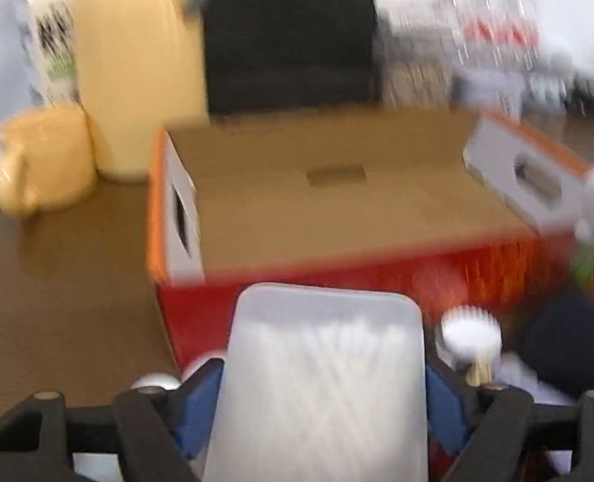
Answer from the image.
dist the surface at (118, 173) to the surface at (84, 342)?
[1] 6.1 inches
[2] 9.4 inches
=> 2
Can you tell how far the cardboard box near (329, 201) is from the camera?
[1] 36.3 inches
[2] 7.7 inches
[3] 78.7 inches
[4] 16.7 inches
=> 4
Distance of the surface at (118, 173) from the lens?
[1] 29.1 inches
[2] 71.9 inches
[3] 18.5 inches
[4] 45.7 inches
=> 3
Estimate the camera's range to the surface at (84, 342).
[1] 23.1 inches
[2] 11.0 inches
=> 2
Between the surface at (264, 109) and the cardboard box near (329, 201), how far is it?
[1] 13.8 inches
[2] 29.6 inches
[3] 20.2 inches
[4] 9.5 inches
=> 4
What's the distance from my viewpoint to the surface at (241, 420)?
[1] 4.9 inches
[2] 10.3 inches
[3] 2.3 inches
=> 1
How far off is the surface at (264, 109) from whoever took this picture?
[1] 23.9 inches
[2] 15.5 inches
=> 1
